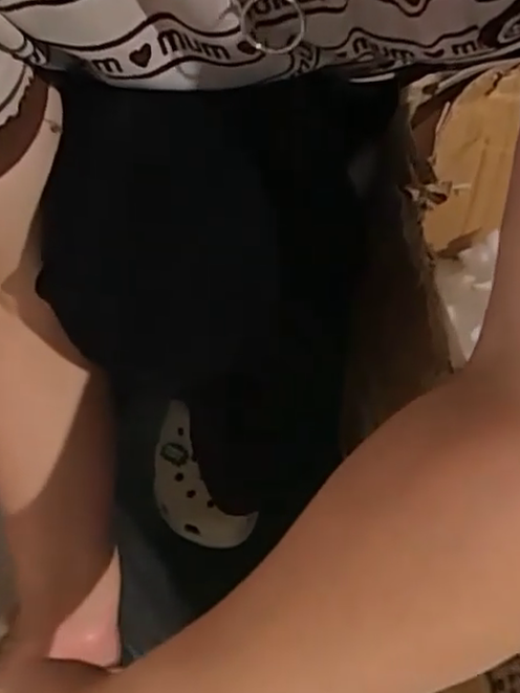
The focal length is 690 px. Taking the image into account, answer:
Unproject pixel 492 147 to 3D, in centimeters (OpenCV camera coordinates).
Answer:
(14.0, -12.0, 41.0)

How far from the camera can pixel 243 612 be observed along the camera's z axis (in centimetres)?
25.6

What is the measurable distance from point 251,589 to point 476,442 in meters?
0.11

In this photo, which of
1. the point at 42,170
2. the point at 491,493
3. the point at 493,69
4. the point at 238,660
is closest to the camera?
the point at 491,493

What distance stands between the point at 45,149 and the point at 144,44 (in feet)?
0.25

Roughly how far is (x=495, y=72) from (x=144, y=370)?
342 millimetres

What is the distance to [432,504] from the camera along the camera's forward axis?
0.679 feet

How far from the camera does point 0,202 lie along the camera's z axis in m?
0.32

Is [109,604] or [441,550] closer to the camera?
[441,550]

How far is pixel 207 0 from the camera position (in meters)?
0.25

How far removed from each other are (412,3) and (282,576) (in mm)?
222

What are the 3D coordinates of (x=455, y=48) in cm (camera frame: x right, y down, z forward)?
(8.5, -13.0, 29.9)

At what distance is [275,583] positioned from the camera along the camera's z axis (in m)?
0.25

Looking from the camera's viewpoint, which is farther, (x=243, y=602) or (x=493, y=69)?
(x=493, y=69)

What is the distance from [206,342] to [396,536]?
0.38 meters

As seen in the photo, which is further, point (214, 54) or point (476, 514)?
point (214, 54)

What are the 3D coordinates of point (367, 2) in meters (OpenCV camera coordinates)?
(0.044, -0.140, 0.282)

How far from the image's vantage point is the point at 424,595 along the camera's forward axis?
0.21 m

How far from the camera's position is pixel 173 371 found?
0.57m

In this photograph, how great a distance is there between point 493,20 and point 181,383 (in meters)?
0.38

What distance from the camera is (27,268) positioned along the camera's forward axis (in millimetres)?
356

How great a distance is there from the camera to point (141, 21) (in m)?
0.27

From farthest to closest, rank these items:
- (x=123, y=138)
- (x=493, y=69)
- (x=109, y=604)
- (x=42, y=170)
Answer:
(x=123, y=138)
(x=109, y=604)
(x=493, y=69)
(x=42, y=170)
